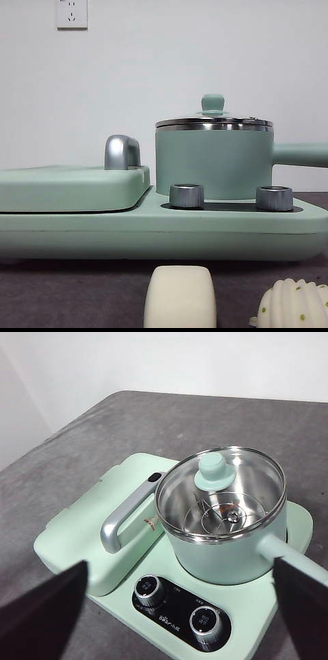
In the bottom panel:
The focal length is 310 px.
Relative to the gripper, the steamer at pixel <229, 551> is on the right.
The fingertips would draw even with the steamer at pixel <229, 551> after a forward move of 176 mm.
